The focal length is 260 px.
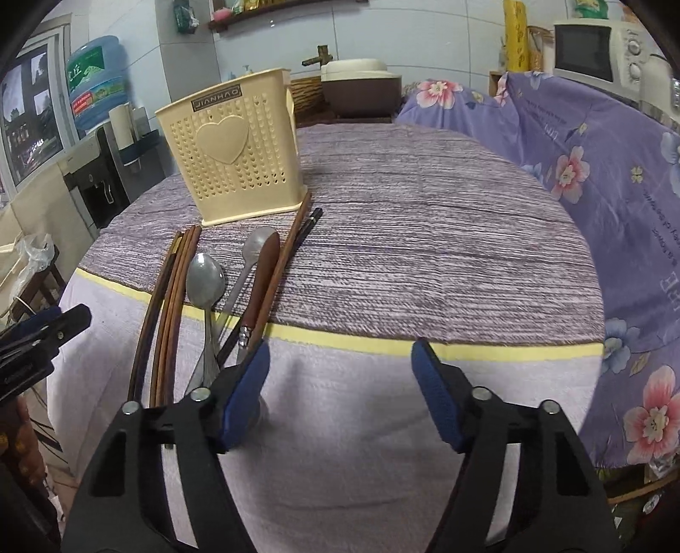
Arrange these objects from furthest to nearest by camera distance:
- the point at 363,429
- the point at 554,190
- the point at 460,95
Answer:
the point at 460,95
the point at 554,190
the point at 363,429

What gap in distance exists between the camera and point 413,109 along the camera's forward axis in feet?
2.041

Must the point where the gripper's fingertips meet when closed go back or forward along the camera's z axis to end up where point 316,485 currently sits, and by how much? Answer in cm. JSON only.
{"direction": "back", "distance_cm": 3.3}

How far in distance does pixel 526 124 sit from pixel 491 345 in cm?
87.6

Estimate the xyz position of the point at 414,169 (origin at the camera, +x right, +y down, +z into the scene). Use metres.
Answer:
(0.102, -0.146, 0.332)

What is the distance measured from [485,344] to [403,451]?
0.081 metres

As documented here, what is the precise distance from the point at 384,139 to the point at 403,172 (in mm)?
167

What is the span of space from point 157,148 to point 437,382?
4.044 feet

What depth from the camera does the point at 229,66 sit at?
0.882m

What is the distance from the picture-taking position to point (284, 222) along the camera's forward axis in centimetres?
26.2

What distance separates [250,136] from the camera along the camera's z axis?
0.216 meters

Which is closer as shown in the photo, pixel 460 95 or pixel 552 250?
pixel 552 250

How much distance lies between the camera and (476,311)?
0.522 feet

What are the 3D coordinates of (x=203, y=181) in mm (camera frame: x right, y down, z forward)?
(-151, -103, 247)

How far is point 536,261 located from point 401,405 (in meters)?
0.173

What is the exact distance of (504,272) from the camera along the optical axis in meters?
0.180

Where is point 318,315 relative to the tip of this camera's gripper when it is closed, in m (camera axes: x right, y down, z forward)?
(-0.016, -0.009, 0.045)

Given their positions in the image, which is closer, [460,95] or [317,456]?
[317,456]

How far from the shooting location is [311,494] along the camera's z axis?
9.2 cm

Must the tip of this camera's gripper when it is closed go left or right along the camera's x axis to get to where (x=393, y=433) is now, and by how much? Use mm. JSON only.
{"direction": "right", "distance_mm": 25}

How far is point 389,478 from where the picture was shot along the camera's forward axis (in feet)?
0.313

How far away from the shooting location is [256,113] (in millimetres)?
200

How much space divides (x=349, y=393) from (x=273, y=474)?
6.2 centimetres

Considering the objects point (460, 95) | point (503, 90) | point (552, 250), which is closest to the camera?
point (552, 250)

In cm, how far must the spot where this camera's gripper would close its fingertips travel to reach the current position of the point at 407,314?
5.6

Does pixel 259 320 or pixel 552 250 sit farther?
pixel 552 250

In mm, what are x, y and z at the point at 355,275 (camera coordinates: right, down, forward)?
(11, 1, 197)
